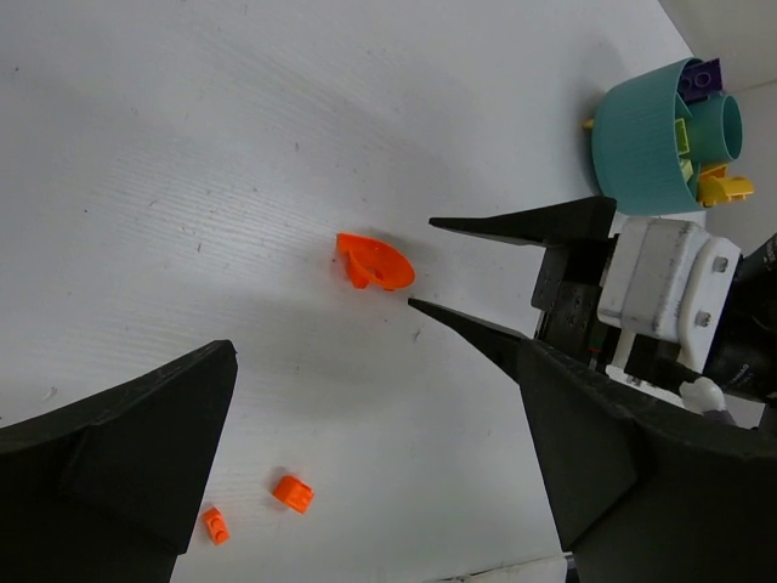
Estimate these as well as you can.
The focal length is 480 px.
Would turning the camera left reduce the error in centring the teal dish at (637, 170)? No
Which side of the gripper, left or right, faces away from the orange lego at (293, 492) in the camera image? Right
Which side of the frame, right or left, is free of the teal dish at (637, 170)? Left
